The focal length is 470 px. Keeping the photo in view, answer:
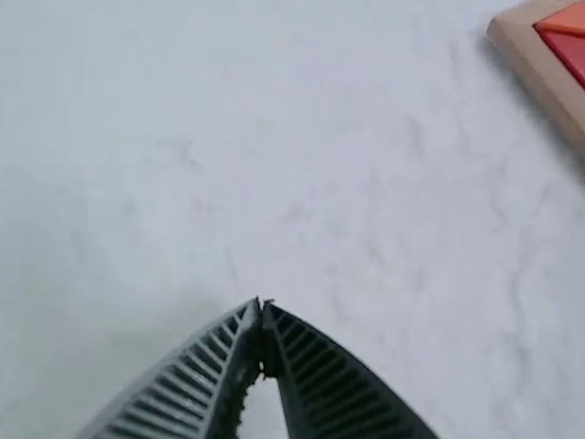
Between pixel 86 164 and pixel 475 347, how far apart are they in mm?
156

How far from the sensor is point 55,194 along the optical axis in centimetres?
18.3

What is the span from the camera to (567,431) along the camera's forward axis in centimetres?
13.3

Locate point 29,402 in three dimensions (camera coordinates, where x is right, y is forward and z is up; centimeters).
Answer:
(-8.9, 15.8, -6.2)

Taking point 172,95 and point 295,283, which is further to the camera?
point 172,95

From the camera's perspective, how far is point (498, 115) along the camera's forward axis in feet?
0.558

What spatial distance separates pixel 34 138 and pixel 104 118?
30mm

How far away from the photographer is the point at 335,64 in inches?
7.36

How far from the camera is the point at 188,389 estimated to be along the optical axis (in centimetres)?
9.4

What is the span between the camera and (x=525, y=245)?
15.3 centimetres

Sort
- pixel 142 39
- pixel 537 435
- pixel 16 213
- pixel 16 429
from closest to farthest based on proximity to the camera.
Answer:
pixel 537 435 < pixel 16 429 < pixel 16 213 < pixel 142 39

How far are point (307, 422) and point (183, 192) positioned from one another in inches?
4.30

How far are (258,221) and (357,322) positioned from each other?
0.162 feet

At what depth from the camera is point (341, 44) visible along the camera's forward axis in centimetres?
19.0

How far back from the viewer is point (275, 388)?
14.8 centimetres

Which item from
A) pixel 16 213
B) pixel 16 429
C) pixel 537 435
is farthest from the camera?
pixel 16 213

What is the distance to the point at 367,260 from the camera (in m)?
0.158

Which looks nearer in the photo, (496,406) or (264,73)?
(496,406)

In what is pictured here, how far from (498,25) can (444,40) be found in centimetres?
1.9

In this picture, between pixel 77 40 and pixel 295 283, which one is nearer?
pixel 295 283

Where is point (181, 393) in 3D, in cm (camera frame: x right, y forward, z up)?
(-2.2, 9.4, -3.5)

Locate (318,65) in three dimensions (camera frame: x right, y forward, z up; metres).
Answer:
(0.010, 0.188, 0.061)

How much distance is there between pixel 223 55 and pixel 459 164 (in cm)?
10.3
